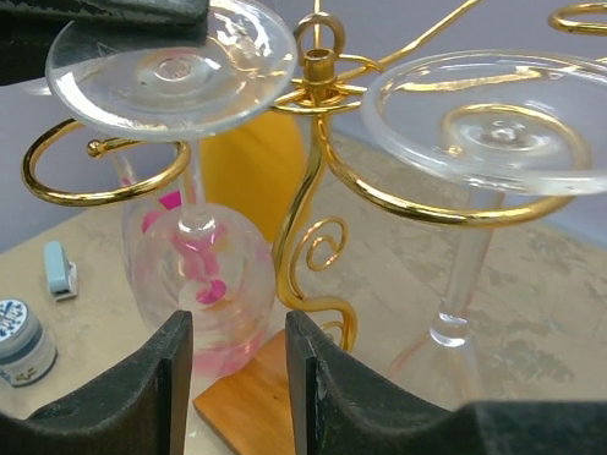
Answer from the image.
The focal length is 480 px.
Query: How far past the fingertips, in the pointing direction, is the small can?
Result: 15.8 centimeters
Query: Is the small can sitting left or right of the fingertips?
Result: Left
